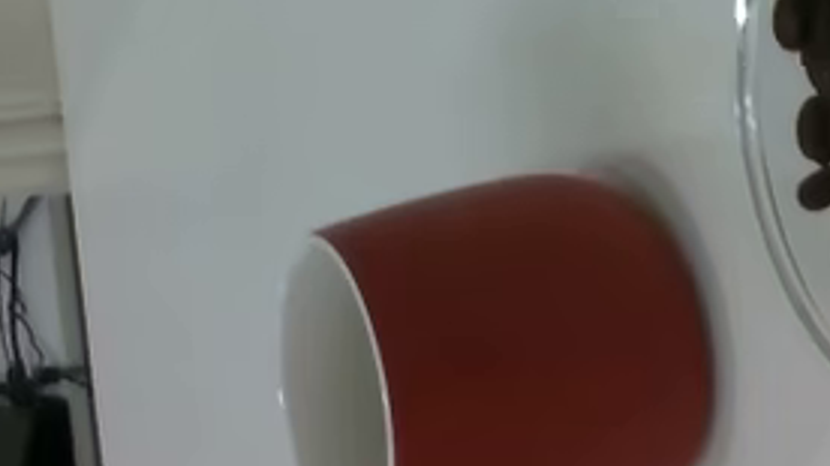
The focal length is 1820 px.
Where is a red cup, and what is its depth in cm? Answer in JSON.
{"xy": [491, 347], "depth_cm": 42.1}
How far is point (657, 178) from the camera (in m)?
0.476
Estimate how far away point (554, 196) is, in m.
0.464
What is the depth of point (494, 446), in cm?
41.8
